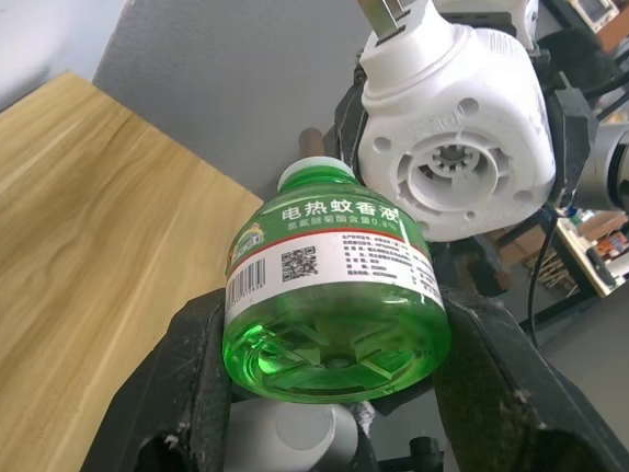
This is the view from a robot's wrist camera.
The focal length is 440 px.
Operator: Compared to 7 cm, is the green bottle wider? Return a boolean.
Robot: False
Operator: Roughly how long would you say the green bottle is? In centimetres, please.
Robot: Approximately 5.5 cm
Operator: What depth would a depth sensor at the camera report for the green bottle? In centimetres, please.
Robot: Approximately 7.1 cm
